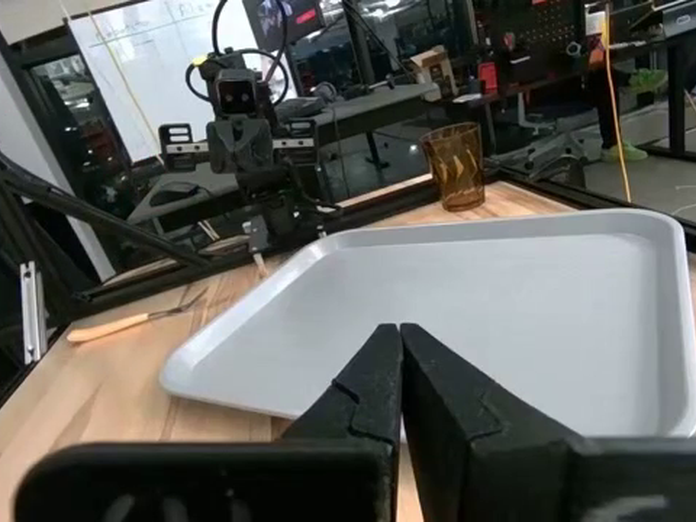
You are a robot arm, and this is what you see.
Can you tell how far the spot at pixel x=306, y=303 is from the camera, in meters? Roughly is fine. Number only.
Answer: 0.55
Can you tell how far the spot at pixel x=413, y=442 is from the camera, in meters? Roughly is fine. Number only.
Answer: 0.09
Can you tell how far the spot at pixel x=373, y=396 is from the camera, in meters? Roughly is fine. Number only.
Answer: 0.07
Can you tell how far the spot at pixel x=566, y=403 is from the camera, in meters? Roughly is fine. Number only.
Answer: 0.30
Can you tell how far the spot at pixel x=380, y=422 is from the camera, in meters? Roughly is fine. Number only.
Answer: 0.06
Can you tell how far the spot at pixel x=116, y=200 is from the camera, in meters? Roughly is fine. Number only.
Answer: 3.58
